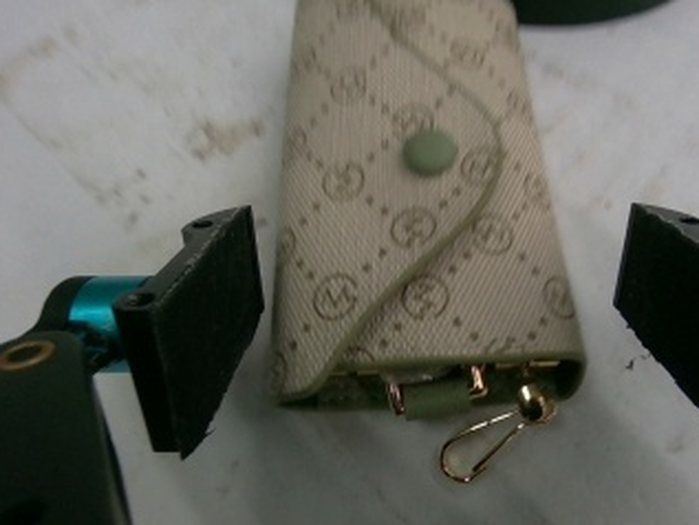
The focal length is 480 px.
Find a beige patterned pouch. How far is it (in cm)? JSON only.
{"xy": [426, 320], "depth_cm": 8.5}
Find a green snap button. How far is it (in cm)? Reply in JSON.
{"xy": [431, 148], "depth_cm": 9.1}
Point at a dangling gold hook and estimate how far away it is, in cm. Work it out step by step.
Position in the image: (536, 409)
Edges: (443, 472), (544, 397)
Span in pixels = sqrt((544 - 443)**2 + (472 - 397)**2) = 126 px
Physical span ~ 2.5 cm
Distance from the camera = focal length * physical span / span in pixels = 480 * 2.5 / 126 = 9.5 cm
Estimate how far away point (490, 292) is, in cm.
8.8
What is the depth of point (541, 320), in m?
0.09
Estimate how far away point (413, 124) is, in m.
0.10
